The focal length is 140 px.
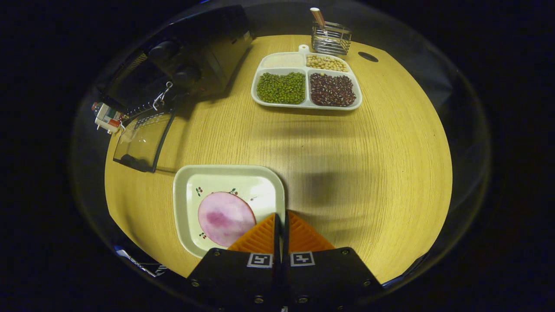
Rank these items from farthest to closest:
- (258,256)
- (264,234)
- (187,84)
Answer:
(187,84)
(264,234)
(258,256)

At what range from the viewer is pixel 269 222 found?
0.122 m

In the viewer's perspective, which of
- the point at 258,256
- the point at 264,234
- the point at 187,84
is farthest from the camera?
the point at 187,84

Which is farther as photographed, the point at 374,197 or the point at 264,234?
the point at 374,197

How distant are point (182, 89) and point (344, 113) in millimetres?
237

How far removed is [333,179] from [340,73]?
7.51 inches

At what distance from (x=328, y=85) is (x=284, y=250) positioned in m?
0.225

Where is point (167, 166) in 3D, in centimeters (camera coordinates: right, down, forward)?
(-18.3, 1.4, 17.5)

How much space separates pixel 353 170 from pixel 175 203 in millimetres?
237

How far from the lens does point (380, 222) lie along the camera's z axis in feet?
0.414

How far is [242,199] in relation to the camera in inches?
5.83

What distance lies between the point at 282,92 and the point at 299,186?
140 mm

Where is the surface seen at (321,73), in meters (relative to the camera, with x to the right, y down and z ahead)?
(0.067, -0.154, 0.173)

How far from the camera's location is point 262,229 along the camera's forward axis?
0.109m

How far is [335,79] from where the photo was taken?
16.9 centimetres

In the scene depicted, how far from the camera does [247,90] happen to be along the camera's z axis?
19.1cm

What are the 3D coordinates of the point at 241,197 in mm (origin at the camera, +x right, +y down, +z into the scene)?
(-42, 50, 150)

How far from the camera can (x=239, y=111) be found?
18.2 centimetres

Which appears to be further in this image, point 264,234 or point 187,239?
point 187,239

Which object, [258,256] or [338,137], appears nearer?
[258,256]

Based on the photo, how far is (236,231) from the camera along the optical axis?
137 mm

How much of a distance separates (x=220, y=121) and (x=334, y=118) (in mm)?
157

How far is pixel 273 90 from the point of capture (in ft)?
0.562
